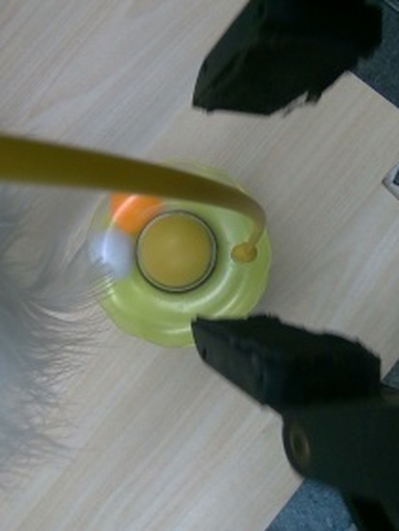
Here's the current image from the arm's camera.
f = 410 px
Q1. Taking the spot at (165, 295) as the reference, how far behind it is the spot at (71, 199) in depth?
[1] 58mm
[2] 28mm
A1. [1] 58mm

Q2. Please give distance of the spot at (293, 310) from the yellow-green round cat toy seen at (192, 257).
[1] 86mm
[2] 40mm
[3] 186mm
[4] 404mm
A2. [1] 86mm

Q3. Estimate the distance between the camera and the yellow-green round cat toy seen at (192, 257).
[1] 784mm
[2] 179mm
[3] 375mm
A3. [2] 179mm

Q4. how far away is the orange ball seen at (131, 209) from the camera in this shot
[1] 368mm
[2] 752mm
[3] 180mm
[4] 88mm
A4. [3] 180mm

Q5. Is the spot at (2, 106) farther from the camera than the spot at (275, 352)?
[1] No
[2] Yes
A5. [2] Yes

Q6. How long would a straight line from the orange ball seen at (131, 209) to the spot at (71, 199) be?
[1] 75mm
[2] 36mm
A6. [1] 75mm

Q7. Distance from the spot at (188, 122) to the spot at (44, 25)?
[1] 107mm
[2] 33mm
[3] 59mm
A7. [1] 107mm

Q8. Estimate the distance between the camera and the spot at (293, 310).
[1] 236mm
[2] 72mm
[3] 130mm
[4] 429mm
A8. [1] 236mm

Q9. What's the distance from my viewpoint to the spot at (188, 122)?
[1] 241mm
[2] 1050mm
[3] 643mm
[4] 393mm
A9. [1] 241mm

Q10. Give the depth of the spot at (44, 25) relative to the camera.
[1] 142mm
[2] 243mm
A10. [2] 243mm

